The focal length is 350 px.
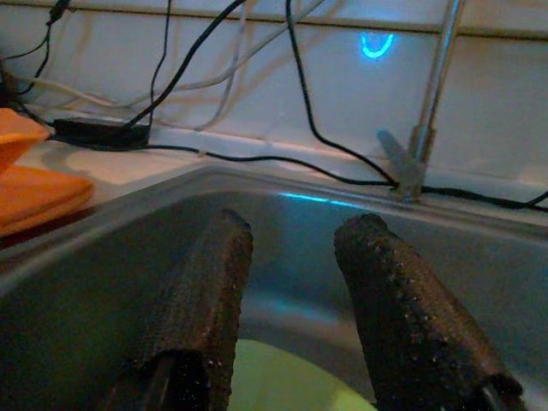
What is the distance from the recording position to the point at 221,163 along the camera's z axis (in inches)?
19.52

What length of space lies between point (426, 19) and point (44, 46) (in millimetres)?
598

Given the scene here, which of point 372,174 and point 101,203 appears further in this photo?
point 372,174

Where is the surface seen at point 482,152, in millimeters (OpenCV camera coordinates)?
(270, -61, 437)

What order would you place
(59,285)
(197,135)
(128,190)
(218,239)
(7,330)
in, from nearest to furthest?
(218,239) → (7,330) → (59,285) → (128,190) → (197,135)

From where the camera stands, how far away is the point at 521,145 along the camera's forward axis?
42.1 centimetres

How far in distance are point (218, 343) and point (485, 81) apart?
468mm

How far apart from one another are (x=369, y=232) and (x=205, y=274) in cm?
4.3

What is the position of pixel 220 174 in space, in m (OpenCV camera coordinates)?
(-0.069, -0.034, 0.445)

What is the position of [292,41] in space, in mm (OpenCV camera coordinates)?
(21, -179, 383)

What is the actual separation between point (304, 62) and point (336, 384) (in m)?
0.387

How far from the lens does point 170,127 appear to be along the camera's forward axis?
0.547 metres

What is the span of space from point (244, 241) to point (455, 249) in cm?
36.3

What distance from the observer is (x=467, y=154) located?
443 mm

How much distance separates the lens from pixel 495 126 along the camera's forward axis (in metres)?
0.422

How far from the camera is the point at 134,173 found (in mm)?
422

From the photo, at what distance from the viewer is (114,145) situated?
52.6cm

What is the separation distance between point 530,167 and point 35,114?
767mm

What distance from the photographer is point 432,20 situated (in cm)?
39.0

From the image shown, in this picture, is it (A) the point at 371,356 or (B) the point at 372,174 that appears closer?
(A) the point at 371,356

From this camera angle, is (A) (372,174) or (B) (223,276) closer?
(B) (223,276)

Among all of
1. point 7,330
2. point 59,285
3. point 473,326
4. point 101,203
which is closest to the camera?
point 473,326

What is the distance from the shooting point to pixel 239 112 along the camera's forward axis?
1.667 feet
